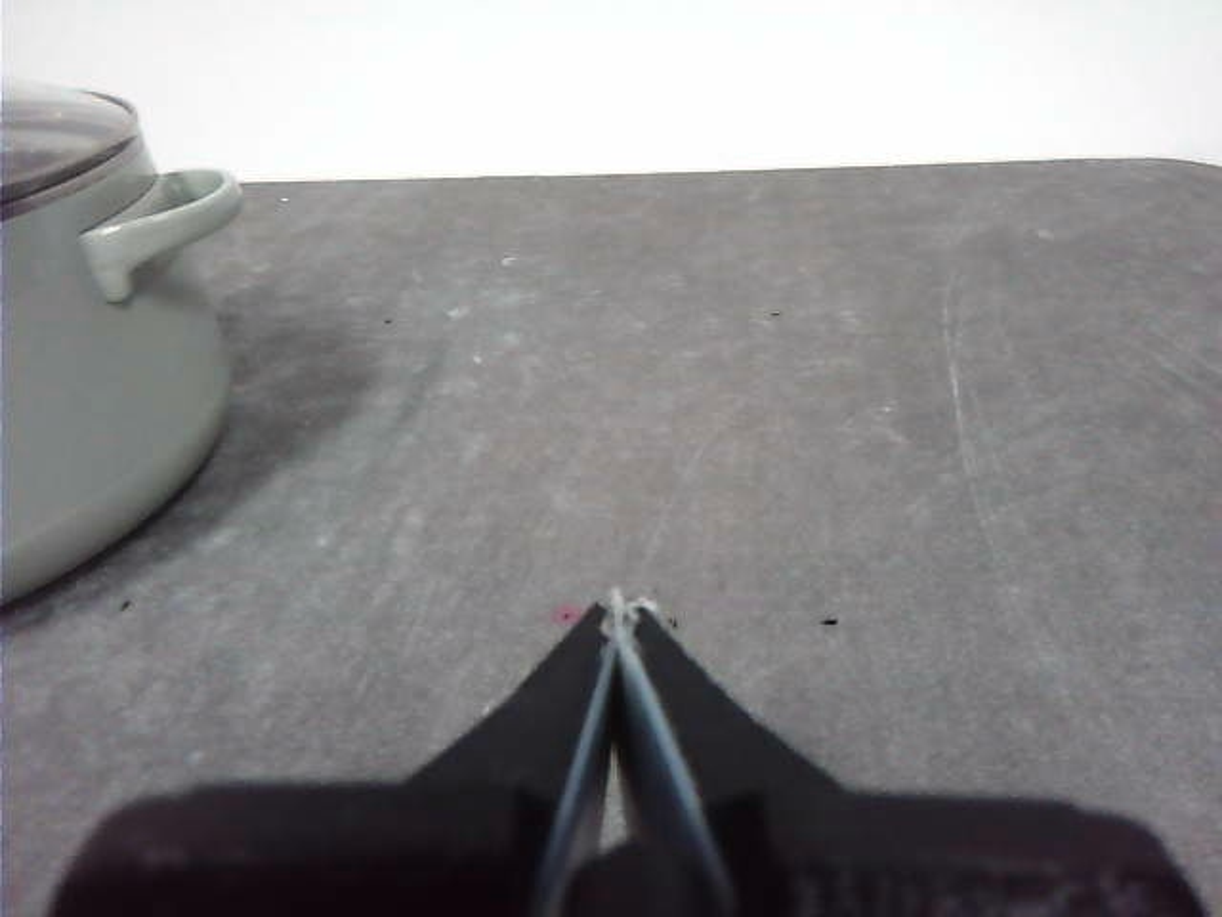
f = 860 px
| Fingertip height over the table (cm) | 11 |
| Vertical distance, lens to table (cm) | 21 |
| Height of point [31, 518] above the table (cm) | 4 |
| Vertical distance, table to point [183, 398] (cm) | 5 |
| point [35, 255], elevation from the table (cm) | 12 |
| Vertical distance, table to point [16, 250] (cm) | 12 |
